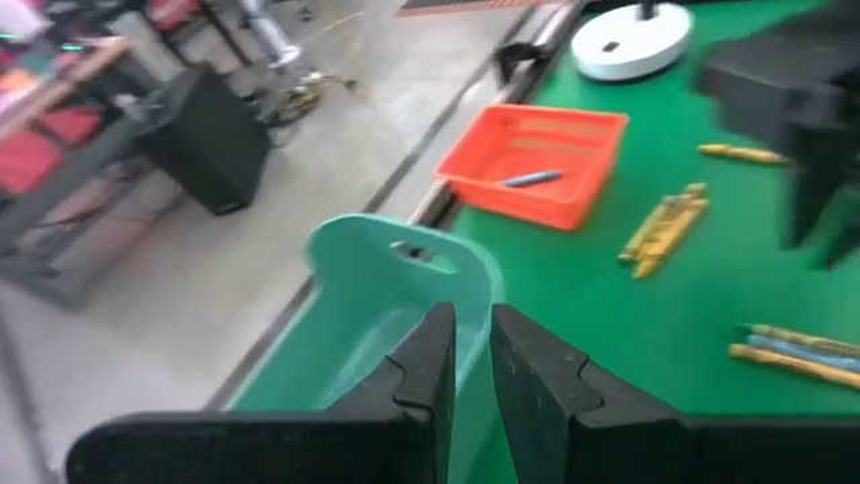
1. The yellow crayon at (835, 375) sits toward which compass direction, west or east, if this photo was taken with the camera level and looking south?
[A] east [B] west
[B] west
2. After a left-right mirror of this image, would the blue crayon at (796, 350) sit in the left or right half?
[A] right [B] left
[B] left
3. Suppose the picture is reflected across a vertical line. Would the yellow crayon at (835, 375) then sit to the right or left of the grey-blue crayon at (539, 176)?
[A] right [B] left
[B] left
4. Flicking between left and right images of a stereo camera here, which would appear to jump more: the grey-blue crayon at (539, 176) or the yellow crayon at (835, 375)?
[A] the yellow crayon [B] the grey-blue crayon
[A] the yellow crayon
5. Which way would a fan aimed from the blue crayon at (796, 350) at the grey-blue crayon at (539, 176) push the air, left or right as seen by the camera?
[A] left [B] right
[A] left
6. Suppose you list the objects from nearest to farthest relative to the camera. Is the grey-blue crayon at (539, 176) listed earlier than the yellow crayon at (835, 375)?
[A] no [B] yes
[A] no
